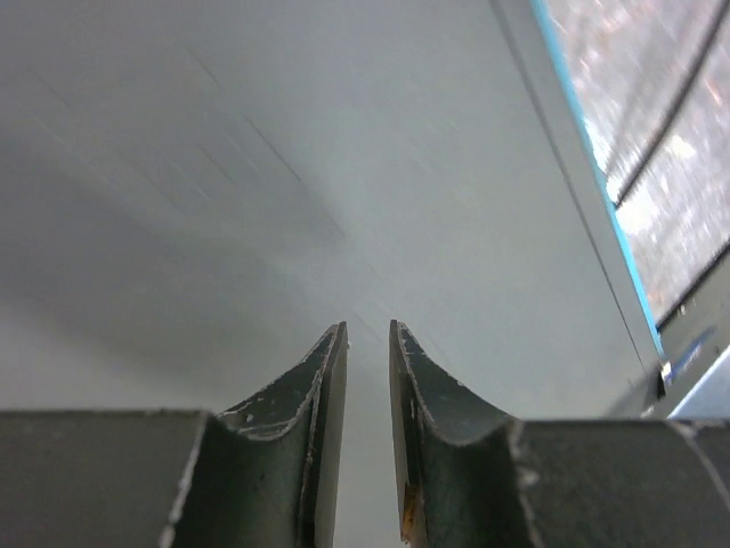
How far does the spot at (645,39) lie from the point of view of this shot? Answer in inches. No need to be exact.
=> 11 in
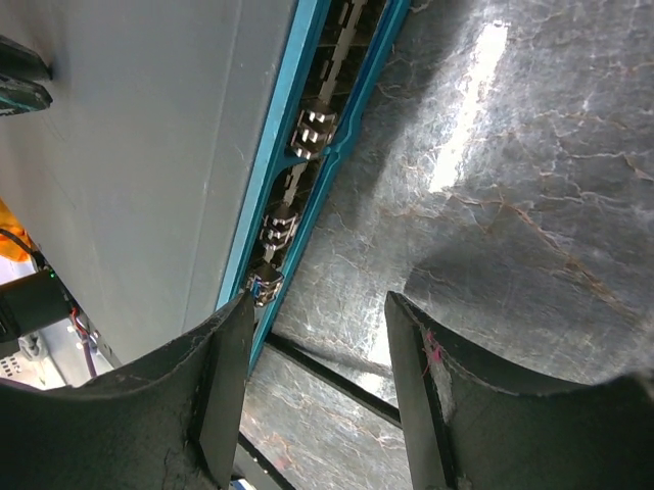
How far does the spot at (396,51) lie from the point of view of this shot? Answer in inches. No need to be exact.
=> 5 in
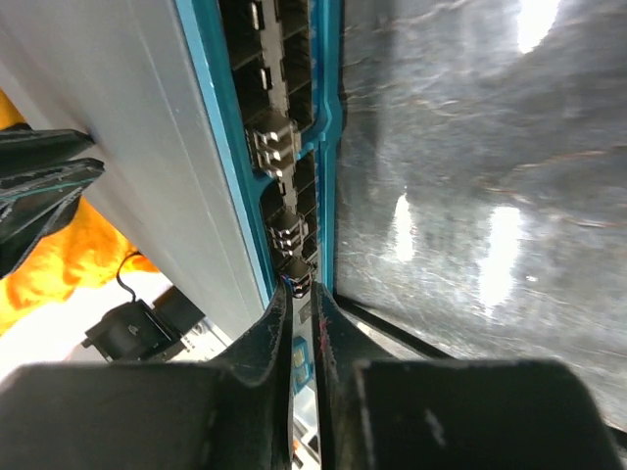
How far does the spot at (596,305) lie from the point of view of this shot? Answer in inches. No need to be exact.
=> 4 in
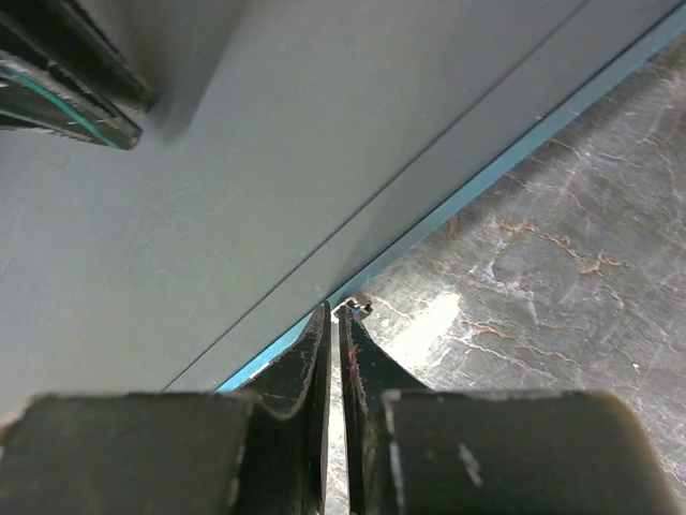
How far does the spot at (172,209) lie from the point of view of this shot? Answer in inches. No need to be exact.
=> 7 in
